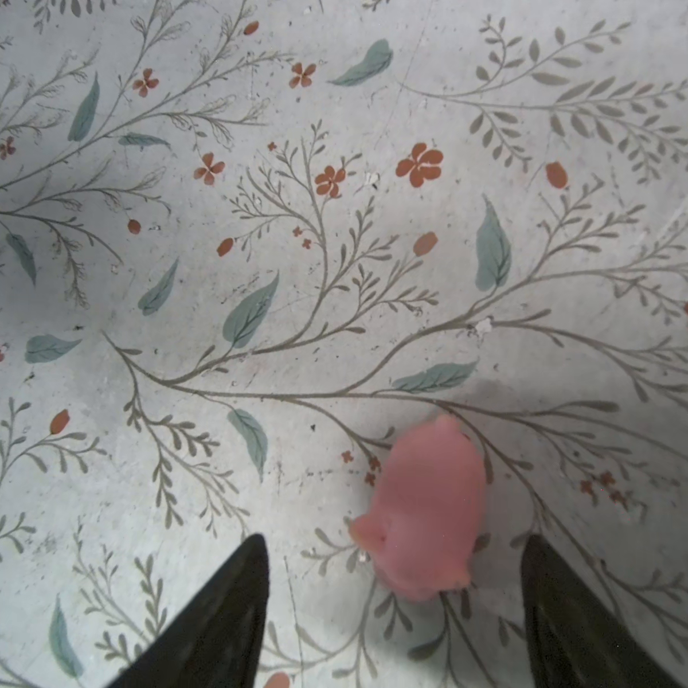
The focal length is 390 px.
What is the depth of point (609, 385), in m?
0.117
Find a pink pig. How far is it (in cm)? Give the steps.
Location: (417, 531)
Opposite edges: (379, 480), (477, 534)
Apparent size = √((477 − 379)² + (534 − 480)²) = 112 px
Physical size ≈ 2.9 cm
Depth = focal length × physical size / apparent size = 390 × 2.9 / 112 = 10.1 cm
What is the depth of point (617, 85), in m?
0.131
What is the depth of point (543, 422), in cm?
12.0
